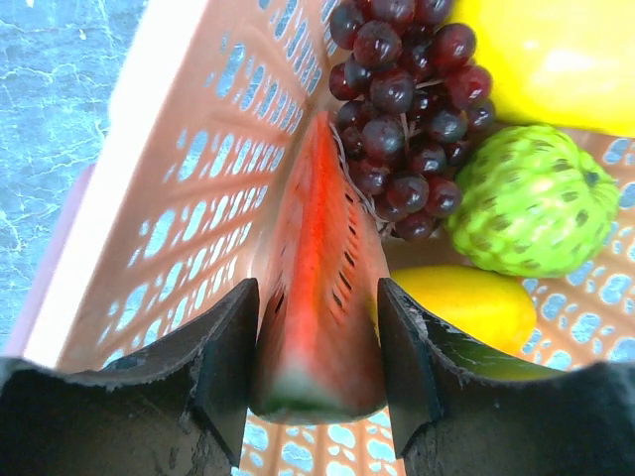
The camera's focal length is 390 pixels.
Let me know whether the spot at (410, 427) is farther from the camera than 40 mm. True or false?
True
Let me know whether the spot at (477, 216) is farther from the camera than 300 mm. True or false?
False
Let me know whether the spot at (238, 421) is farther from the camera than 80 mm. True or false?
True
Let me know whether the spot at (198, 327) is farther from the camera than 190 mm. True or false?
False
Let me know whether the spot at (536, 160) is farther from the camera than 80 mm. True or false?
True
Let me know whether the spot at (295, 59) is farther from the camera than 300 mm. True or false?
False
